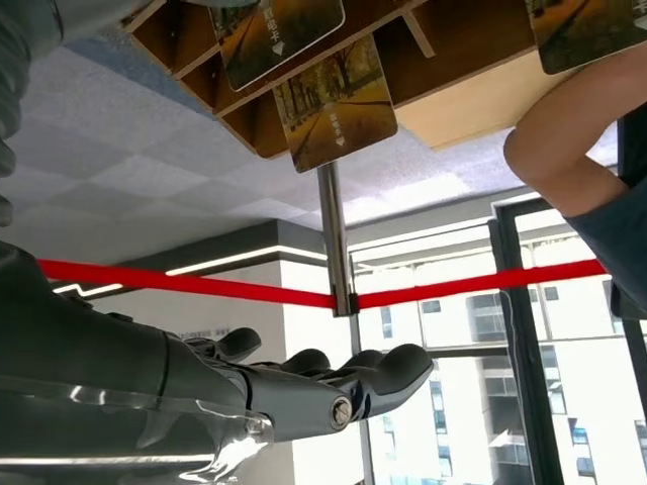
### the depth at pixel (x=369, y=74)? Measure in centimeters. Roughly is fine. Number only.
17

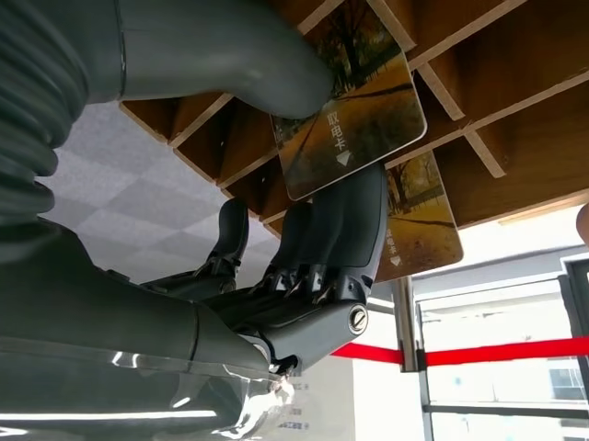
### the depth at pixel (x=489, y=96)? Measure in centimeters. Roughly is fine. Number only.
11

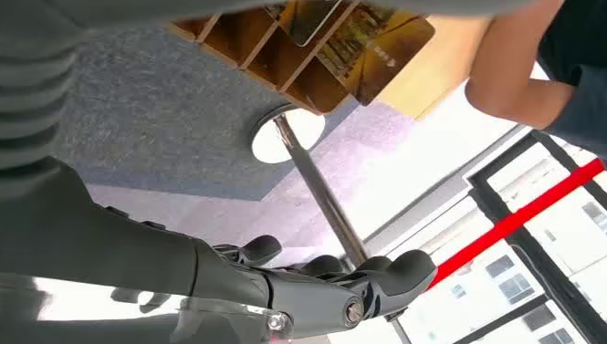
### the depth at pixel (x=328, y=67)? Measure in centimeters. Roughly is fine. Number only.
21

